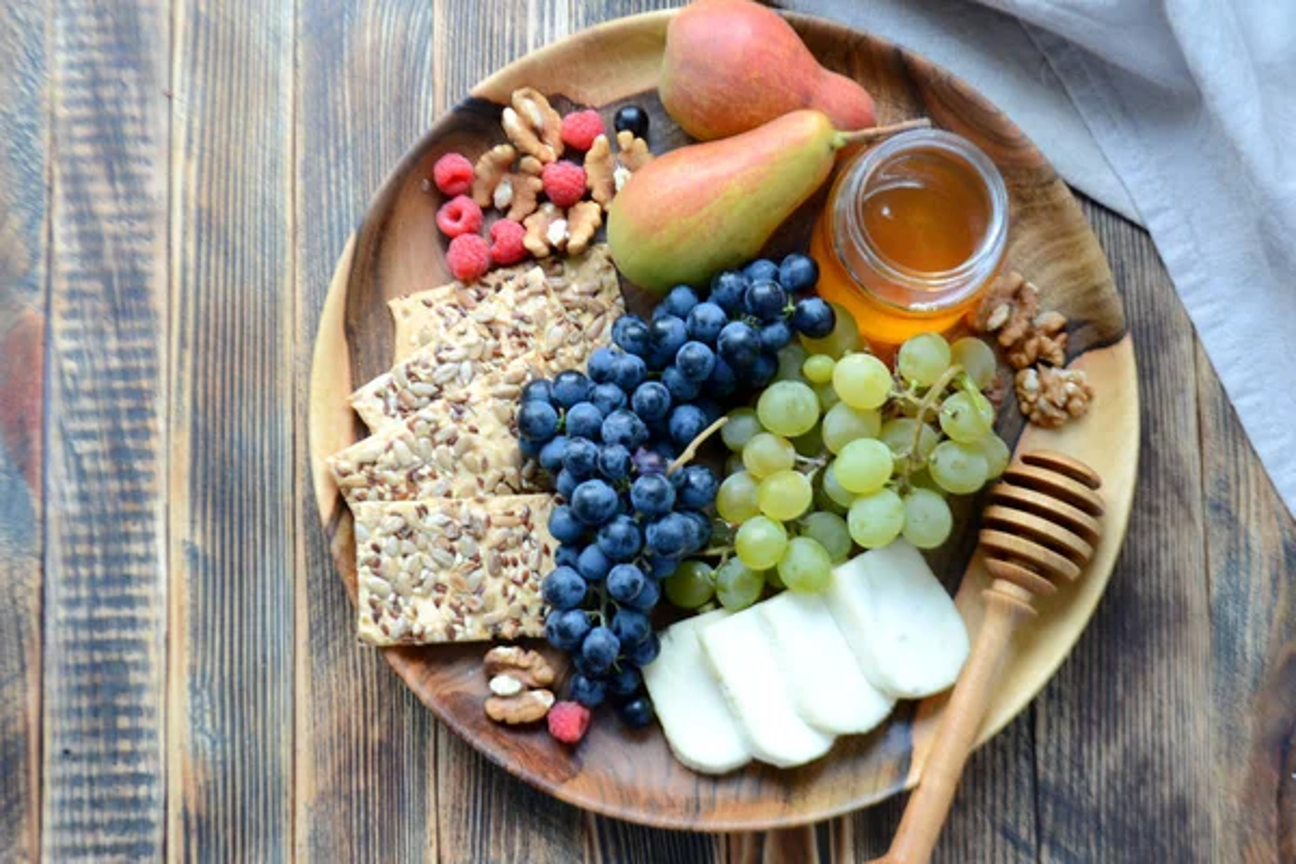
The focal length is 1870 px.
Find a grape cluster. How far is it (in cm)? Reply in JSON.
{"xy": [640, 450], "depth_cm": 63.5}
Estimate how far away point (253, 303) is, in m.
0.71
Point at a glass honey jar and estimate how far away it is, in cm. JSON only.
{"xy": [912, 234], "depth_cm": 65.9}
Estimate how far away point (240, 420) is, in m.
0.71
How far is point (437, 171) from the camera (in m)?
0.68
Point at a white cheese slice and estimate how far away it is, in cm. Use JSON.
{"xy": [694, 703], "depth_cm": 65.8}
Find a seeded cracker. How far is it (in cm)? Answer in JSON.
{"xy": [521, 309], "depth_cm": 66.3}
